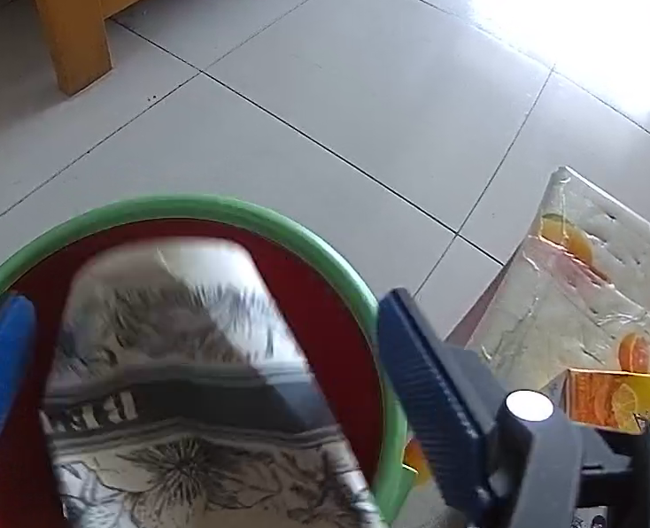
From where this photo was taken, how far away is point x=339, y=69? Tell me briefly.
Roughly 1081 mm.
Compare the depth of the low table near x=608, y=273 and point x=599, y=133; which is closer to the camera? Answer in a sentence.
The low table near x=608, y=273 is nearer.
How far does point x=440, y=133 lie from the point of view of this shot? Tell me briefly.
Close to 1027 mm.
What distance is point x=0, y=330 from the camera at? Answer in a sentence.
That's 89 mm.
